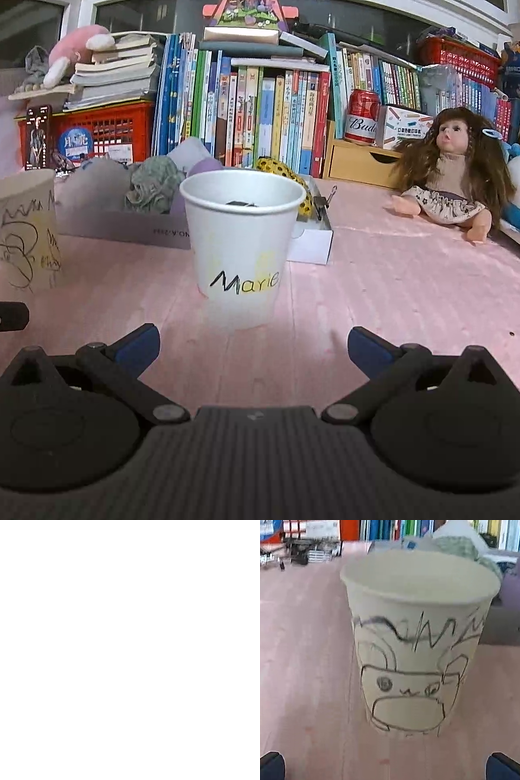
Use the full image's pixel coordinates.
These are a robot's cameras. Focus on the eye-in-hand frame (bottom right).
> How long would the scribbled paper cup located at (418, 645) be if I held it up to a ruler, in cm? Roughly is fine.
About 10 cm, I think.
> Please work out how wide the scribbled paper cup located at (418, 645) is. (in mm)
Around 62 mm, I'd say.
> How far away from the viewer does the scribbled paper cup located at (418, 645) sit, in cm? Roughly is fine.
14 cm from the camera.
